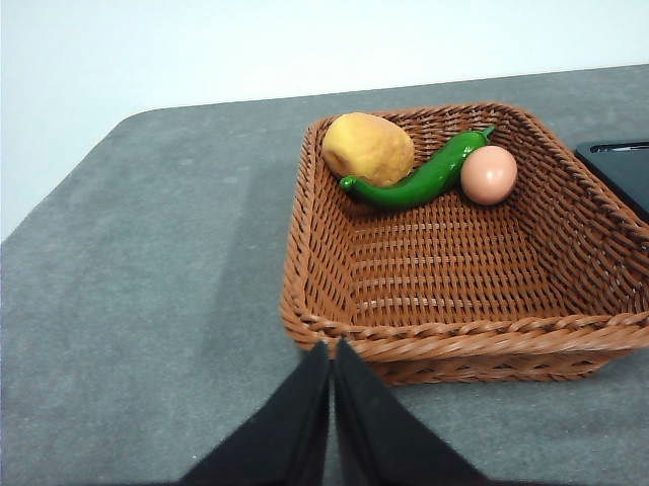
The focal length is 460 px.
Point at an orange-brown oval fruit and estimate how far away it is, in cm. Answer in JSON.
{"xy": [369, 147], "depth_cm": 34.6}
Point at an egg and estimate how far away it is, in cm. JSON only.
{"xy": [490, 175], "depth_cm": 35.4}
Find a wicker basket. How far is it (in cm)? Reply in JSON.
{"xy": [457, 338], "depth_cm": 19.6}
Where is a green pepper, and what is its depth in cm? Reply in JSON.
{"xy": [421, 181], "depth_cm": 37.1}
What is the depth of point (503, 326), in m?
0.20
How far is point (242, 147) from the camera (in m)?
0.56
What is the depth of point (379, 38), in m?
0.66
